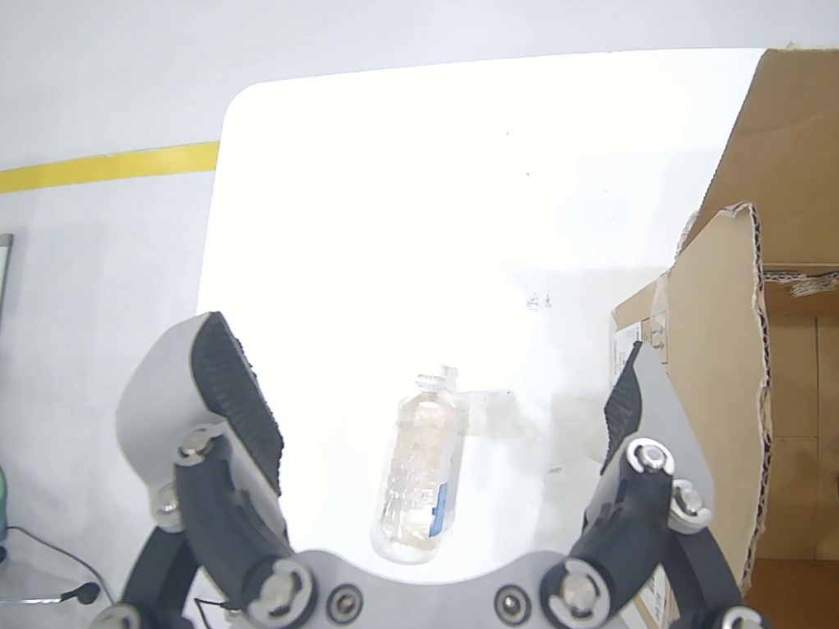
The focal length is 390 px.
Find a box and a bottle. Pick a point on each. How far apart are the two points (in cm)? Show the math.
Box: at (808, 324), depth ≈ 34.9 cm
Bottle: at (416, 485), depth ≈ 40.7 cm
Gap across the image ≈ 40.4 cm
Depth gap = 40.7 - 34.9 = 5.8 cm
Straight-line distance = √(gap across the image² + depth gap²) = √(40.4² + 5.8²) = 40.8 cm
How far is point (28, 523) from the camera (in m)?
1.203
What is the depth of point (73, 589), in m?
1.145
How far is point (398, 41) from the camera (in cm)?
114.9
